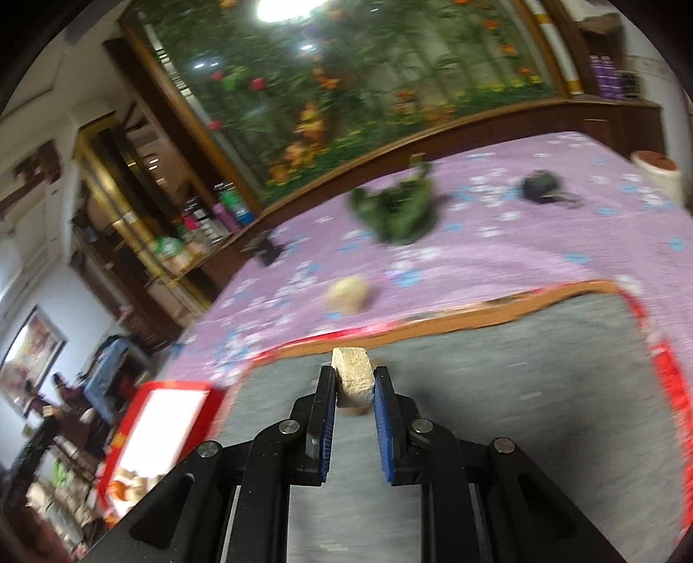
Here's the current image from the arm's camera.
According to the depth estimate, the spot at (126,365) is 2.72 metres from the camera.
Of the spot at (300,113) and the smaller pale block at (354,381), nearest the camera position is the smaller pale block at (354,381).
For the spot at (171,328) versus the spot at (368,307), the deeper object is the spot at (171,328).
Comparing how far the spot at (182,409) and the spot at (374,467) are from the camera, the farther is the spot at (182,409).
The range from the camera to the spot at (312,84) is 0.94 metres.
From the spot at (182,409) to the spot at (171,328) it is 3.74 metres.
